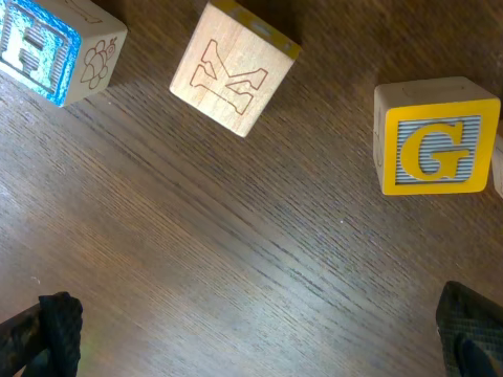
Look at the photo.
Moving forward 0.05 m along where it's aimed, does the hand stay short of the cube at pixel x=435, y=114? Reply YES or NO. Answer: NO
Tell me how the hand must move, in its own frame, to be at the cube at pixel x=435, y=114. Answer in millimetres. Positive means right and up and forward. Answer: [+56, +48, +29]
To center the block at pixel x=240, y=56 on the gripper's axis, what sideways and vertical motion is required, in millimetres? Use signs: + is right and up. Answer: [-2, +63]
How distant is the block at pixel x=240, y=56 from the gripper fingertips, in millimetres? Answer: 75
